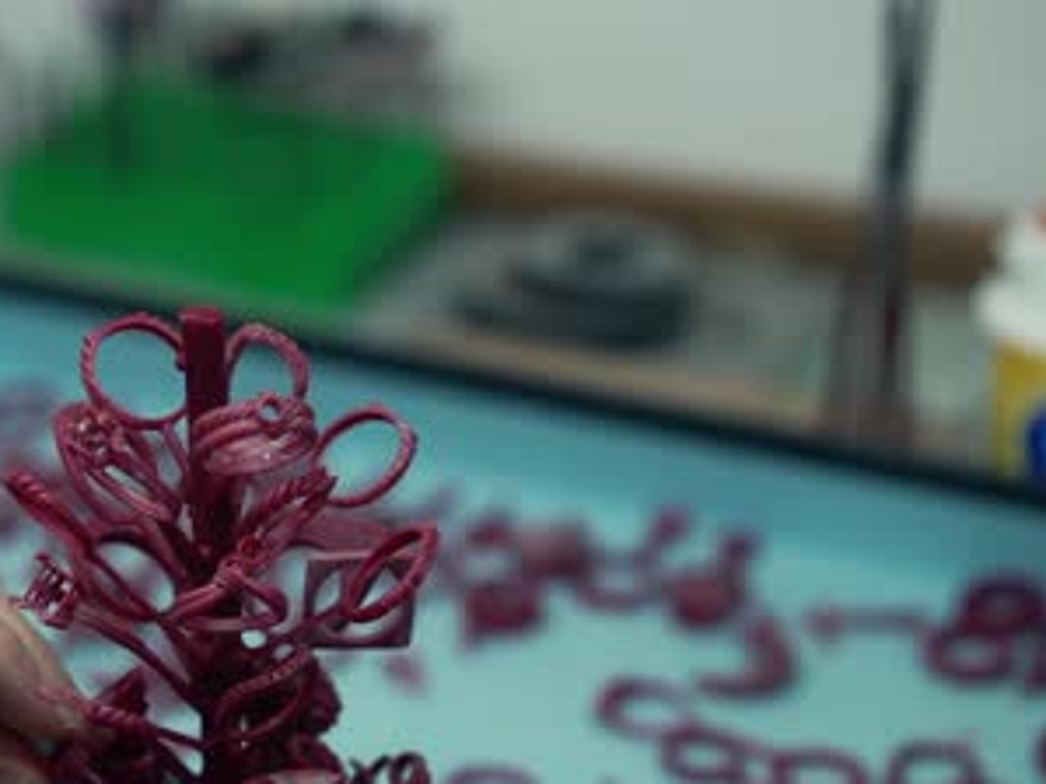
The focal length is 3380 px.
Please tell me how long the green tray is. Measure in centimetres. Use a full sentence.
The longest measurement of the green tray is around 12.7 cm.
Which one is closer to the lens, the red resin model tree or the green tray, in this image? Use a full sentence.
Between the green tray and the red resin model tree, the nearer to the camera turns out to be the red resin model tree.
